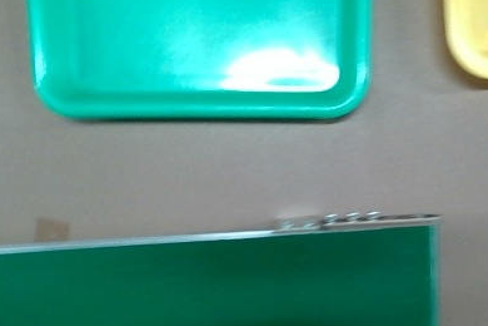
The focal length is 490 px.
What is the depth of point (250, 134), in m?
0.39
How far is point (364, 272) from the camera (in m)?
0.34
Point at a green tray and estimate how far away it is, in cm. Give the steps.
Pixel: (153, 24)
Endpoints: (30, 26), (369, 26)
Span in the image = 369 - 30 = 339 px
True span: about 25.2 cm
Distance = focal length * true span / span in the image = 490 * 25.2 / 339 = 36.4 cm
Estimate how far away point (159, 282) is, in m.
0.34
